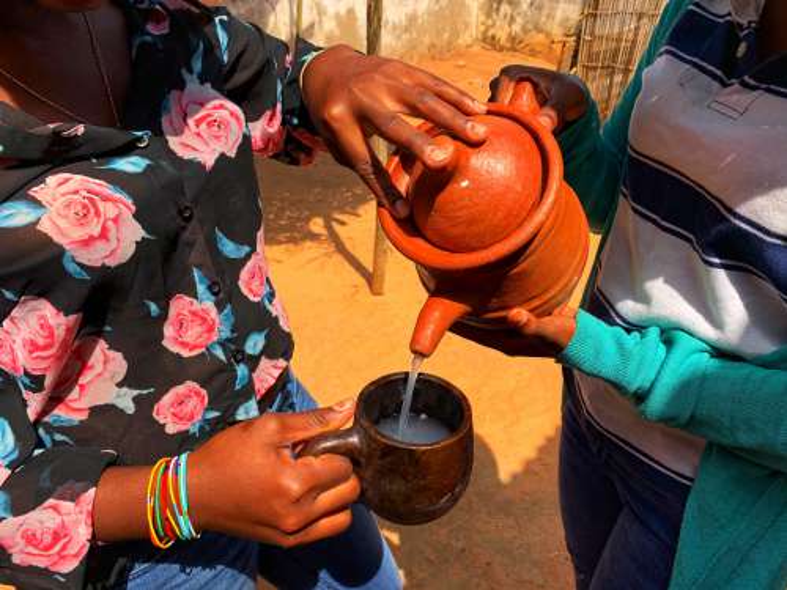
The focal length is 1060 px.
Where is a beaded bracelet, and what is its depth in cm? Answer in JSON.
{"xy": [169, 502], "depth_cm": 80.6}
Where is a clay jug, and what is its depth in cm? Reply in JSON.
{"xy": [488, 224], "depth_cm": 80.6}
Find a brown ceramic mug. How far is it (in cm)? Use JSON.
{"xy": [406, 461], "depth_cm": 83.8}
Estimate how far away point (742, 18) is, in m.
0.825
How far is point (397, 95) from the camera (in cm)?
86.1
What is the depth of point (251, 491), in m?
0.802
